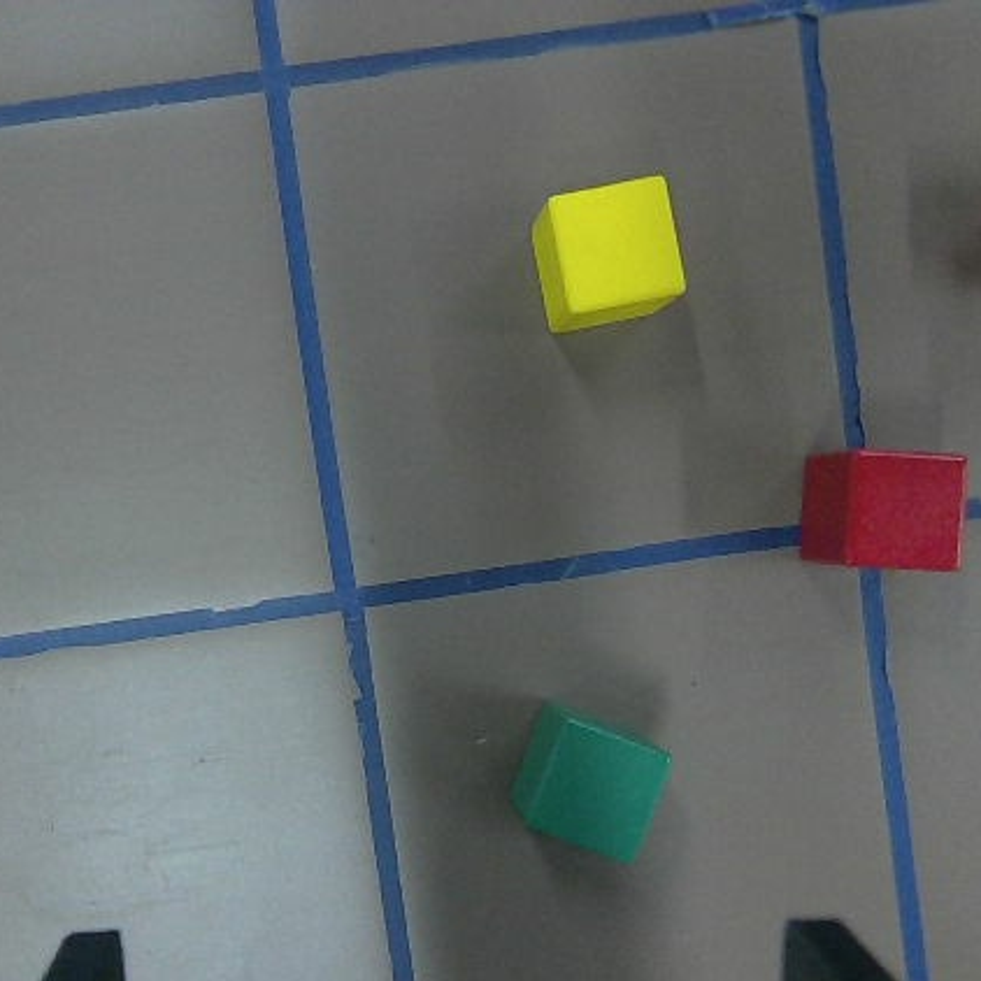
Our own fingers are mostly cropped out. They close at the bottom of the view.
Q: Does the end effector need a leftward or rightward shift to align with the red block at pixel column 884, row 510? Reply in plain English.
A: The red block at pixel column 884, row 510 is positioned to the gripper's right.
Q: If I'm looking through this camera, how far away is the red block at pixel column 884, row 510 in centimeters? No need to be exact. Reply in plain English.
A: Seen from the camera, the red block at pixel column 884, row 510 lies at a depth of 45 centimetres.
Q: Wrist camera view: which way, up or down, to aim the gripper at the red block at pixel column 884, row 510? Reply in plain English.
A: To be aimed dead at the red block at pixel column 884, row 510, I should move in my camera view up.
